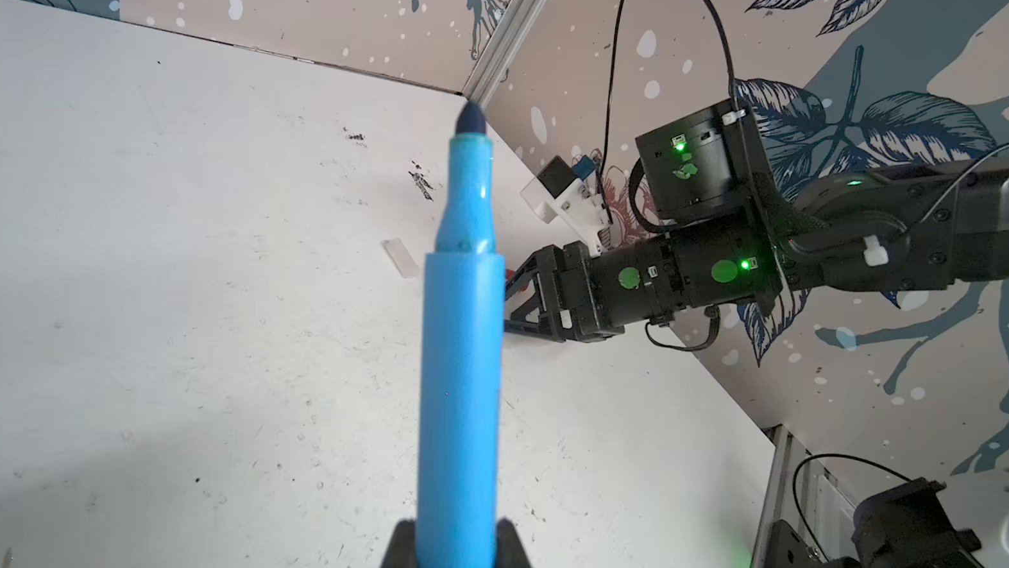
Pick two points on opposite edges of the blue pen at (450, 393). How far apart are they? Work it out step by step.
True span ~ 1.3 cm
Opposite edges: (420, 393), (499, 395)
Apparent span = sqrt((499 - 420)**2 + (395 - 393)**2) = 79 px
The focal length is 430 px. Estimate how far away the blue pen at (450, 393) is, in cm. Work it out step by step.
Distance from the camera = focal length * true span / apparent span = 430 * 1.3 / 79 = 7.1 cm
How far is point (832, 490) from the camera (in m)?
0.564
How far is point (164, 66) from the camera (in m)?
0.408
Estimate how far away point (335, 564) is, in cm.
22.5
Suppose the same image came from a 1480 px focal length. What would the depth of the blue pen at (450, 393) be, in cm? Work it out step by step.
Distance from the camera = focal length * true span / apparent span = 1480 * 1.3 / 79 = 24.4 cm
